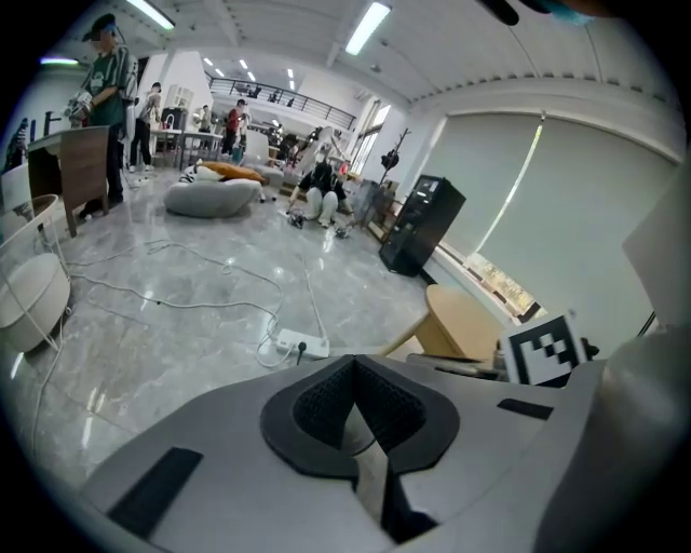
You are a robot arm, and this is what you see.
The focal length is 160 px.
> Find out if point [442, 197] is farther than 6 feet from the camera
Reply YES or NO.
NO
> Tell which is farther away: point [292, 313] or point [391, 240].
Farther: point [391, 240]
> What distance separates point [351, 174] from the camera?
It's about 14.0 feet away.
> Looking at this photo, is point [278, 144] farther from the camera than point [342, 124]? Reply YES or NO.
NO
> Please report the distance between the lens and point [270, 229].
Close to 4.5 feet.
> Tell me how far it is between point [270, 229] and point [442, 197].
~5.3 feet
> Taking depth into account, what's the distance between point [351, 174] and point [342, 124]?
13.5 feet or so.
